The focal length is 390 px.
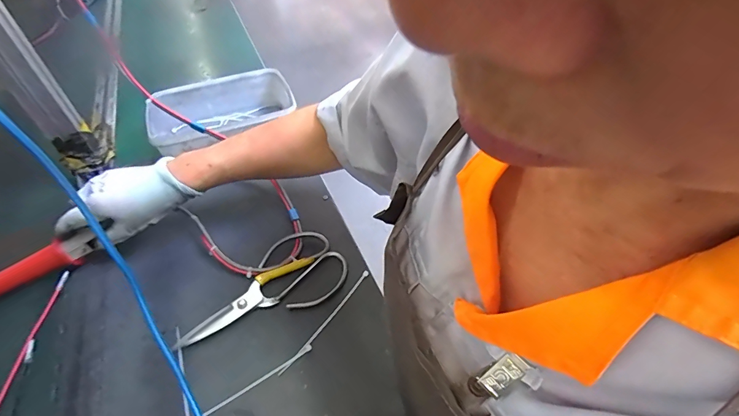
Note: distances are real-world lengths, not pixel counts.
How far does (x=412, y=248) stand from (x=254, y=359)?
245 mm

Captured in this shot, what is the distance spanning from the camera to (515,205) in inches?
7.80

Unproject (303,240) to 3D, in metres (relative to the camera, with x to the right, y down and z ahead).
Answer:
(-0.086, 0.043, 0.505)

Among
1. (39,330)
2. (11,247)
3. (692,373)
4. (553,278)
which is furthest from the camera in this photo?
(11,247)

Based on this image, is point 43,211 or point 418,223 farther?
point 43,211

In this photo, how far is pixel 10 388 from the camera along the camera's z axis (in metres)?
0.39

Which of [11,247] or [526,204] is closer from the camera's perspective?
[526,204]

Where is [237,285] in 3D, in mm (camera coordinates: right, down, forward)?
(-156, 91, 459)

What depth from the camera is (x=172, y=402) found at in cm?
37.5

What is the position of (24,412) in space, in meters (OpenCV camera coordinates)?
(-0.332, 0.197, 0.373)

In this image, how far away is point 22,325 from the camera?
44.3 cm

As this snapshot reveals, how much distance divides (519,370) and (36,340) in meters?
0.51

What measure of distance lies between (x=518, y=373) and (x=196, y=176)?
1.271 ft

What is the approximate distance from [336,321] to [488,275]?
10.48 inches

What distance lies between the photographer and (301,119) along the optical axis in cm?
44.9

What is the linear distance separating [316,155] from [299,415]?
0.27 meters

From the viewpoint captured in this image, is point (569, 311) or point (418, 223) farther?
point (418, 223)

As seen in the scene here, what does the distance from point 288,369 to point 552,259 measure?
0.31 m

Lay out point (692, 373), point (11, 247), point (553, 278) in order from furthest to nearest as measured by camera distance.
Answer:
point (11, 247) > point (553, 278) > point (692, 373)

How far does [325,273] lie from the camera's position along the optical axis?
0.47 m

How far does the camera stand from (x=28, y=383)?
1.287 ft

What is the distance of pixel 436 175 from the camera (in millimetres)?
252

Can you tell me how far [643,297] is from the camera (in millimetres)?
133
